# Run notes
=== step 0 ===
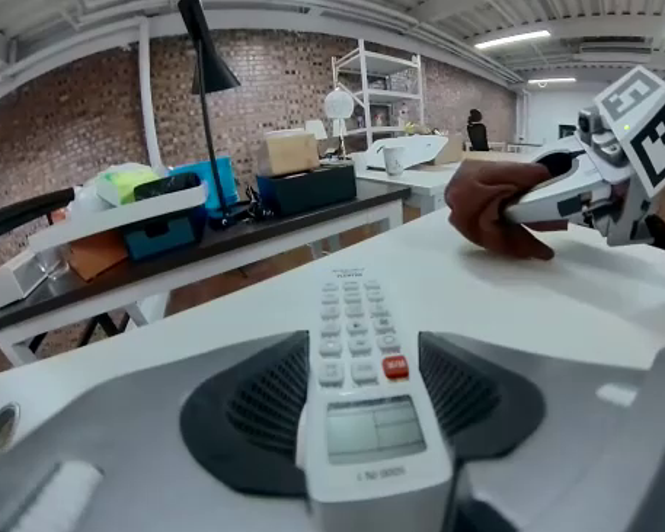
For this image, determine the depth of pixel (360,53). Roughly 5.2 feet.
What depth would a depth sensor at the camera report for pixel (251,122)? It's 6.6 feet away.
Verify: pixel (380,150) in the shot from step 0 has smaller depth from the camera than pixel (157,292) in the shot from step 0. no
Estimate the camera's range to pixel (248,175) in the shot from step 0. It's 7.4 feet away.
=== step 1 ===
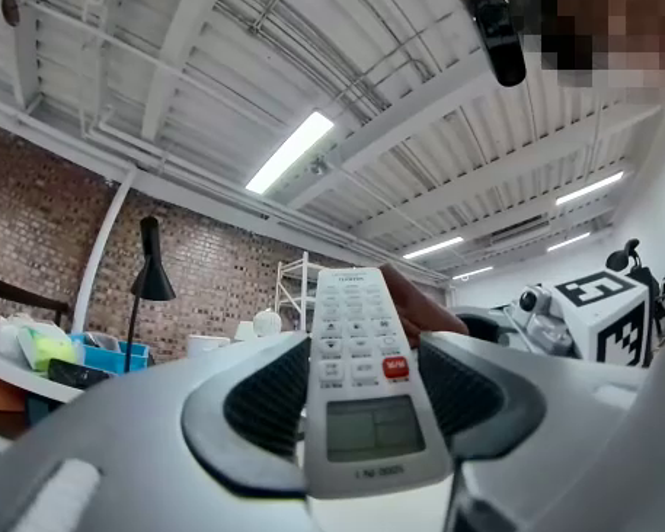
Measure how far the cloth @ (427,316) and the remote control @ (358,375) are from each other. Best guess: 0.3 feet.
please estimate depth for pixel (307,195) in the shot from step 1 Around 8.6 feet.
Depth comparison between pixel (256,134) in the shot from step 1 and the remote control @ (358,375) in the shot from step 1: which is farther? Pixel (256,134) in the shot from step 1, I'd say.
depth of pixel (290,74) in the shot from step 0 Around 6.3 feet.
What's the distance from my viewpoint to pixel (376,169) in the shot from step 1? Maybe 8.5 feet.
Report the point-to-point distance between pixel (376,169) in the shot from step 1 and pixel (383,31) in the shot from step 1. Approximately 5.4 feet.
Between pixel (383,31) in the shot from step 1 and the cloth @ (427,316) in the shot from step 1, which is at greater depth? Pixel (383,31) in the shot from step 1 is further.
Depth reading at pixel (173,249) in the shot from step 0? Its depth is about 1.2 feet.
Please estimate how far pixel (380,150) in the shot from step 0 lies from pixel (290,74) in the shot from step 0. Around 6.5 feet.
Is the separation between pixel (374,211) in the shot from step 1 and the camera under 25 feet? yes
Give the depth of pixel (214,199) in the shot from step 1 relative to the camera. It's roughly 8.7 feet from the lens.
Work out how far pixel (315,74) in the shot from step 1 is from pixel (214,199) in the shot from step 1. ~6.5 feet
